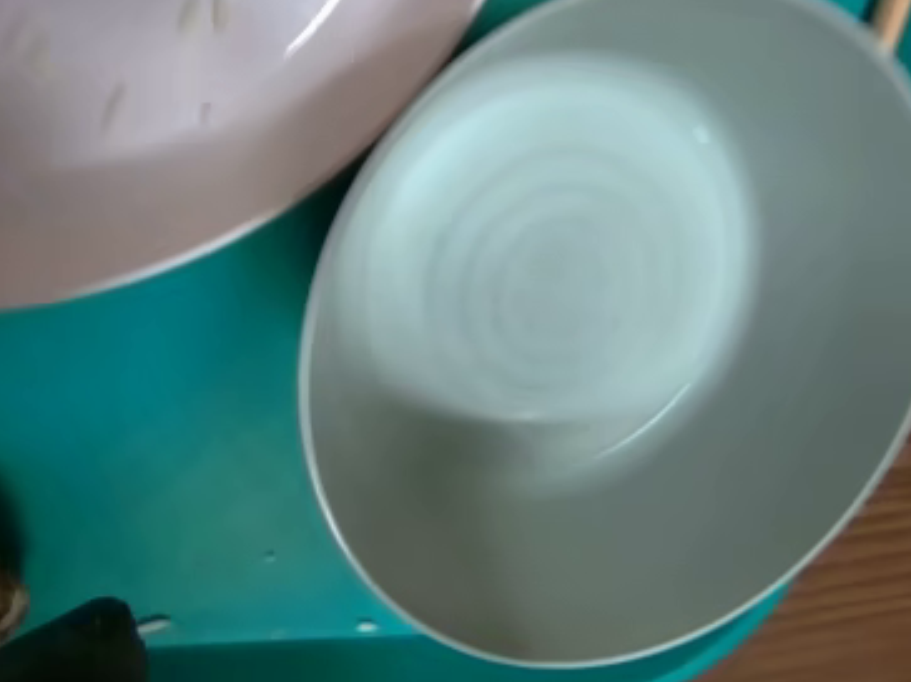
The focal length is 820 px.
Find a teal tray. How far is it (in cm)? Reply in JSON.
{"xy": [232, 527], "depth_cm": 16.9}
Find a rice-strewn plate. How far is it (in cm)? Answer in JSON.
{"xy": [28, 129], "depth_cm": 12.7}
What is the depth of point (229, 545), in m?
0.170
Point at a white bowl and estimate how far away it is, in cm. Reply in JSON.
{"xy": [636, 302], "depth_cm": 17.9}
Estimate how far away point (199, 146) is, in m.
0.135
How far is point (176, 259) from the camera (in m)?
0.124
